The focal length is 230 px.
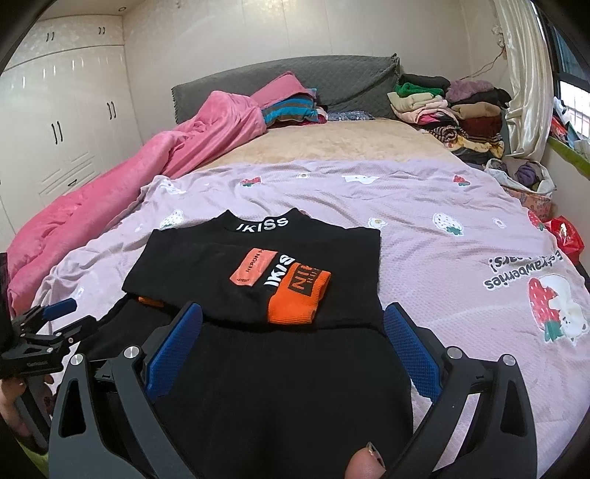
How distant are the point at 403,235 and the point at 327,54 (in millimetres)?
2122

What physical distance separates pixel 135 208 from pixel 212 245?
497 mm

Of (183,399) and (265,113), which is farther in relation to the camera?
(265,113)

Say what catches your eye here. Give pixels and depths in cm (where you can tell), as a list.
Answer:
- pink blanket [122, 184]: 58.6 cm
- curtain [527, 74]
- orange-cuffed sleeve [297, 290]: 26.4 cm
- headboard [344, 83]: 155.8 cm

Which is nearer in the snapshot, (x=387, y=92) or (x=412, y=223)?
(x=412, y=223)

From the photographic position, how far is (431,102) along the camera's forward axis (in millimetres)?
1125

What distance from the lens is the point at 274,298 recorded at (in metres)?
0.250

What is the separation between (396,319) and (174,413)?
21.9 cm

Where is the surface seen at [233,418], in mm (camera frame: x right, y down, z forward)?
(-53, 158, 150)

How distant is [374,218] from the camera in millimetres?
394

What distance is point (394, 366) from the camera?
0.176 meters

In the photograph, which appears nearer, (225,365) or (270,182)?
(225,365)

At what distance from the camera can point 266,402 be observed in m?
0.164

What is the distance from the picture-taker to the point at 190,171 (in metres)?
0.886

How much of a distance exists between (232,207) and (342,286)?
0.327m

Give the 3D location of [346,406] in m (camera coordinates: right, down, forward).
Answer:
(0.045, 0.142, 0.152)

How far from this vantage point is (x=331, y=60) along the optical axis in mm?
1505

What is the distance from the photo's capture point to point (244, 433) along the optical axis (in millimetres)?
139
